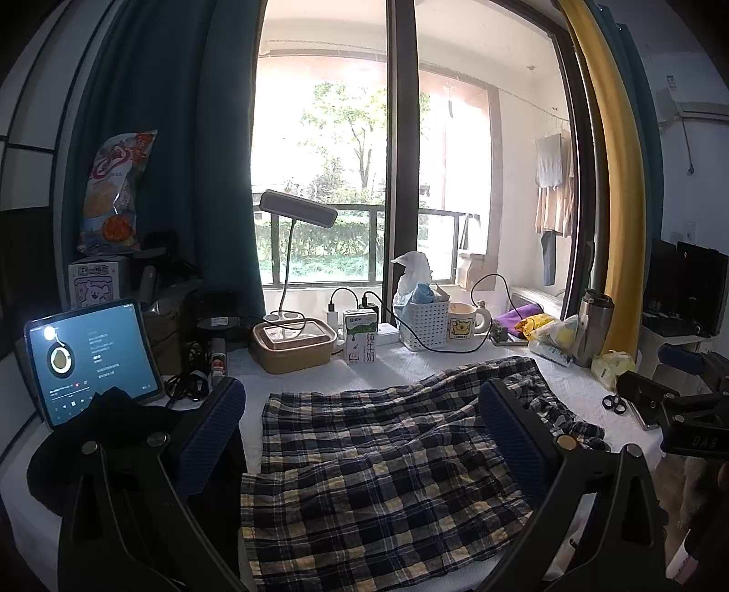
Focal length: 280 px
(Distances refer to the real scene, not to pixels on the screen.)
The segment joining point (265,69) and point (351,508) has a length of 1865 millimetres.
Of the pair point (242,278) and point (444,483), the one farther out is point (242,278).
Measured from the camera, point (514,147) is 1844 millimetres away.
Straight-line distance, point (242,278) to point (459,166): 2172 millimetres.
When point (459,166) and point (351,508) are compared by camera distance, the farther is point (459,166).
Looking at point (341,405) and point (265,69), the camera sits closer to point (341,405).
